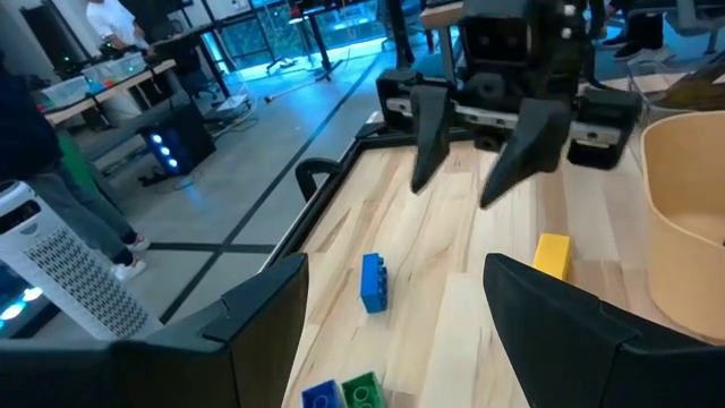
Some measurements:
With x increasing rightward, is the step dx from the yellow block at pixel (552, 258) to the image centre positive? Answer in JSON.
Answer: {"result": "no"}
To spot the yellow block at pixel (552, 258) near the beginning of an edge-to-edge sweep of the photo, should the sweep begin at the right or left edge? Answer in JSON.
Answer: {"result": "right"}
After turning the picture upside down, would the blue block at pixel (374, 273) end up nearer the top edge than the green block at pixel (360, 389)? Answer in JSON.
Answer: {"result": "no"}
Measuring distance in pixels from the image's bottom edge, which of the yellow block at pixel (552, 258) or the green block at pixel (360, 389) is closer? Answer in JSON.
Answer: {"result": "the green block"}
